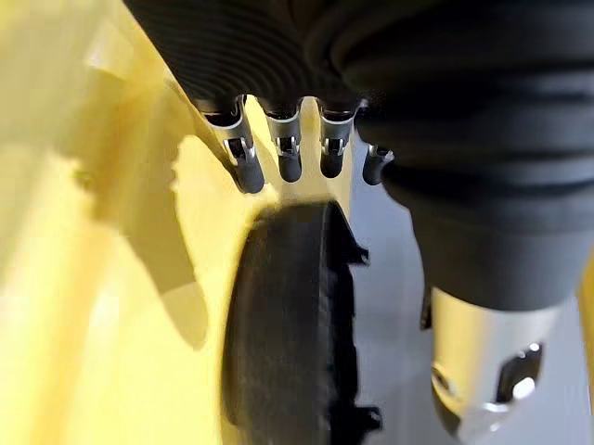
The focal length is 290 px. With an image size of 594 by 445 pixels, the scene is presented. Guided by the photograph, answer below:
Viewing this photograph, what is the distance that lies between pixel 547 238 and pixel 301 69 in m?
0.066

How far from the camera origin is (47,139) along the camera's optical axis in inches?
2.87

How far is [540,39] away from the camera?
0.126 feet

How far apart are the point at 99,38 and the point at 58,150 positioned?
36mm

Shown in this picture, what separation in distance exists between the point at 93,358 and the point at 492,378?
0.108m

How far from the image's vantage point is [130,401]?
103 mm

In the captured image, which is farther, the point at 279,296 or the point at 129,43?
the point at 279,296

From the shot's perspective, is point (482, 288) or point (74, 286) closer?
point (482, 288)

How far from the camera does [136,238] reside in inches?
3.97

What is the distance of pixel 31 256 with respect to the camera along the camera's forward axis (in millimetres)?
71

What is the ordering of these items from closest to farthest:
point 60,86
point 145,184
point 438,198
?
point 438,198, point 60,86, point 145,184

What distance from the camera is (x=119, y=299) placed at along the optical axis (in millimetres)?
96

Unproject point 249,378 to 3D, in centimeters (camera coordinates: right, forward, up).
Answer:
(-2.9, 15.4, -7.4)

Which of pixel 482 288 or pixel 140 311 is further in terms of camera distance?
pixel 140 311

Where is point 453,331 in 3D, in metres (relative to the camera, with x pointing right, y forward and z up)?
(0.033, 0.064, -0.020)

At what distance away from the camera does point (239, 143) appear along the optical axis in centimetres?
13.6

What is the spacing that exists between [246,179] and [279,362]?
3.75 inches

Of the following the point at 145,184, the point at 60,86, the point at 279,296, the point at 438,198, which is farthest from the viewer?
the point at 279,296

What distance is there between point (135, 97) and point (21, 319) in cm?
7.2

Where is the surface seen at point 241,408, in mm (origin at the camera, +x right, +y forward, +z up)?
(-33, 154, -89)

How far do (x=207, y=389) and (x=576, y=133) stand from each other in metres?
0.166

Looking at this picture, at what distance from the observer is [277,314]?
0.155 metres

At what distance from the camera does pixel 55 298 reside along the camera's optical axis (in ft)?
0.252
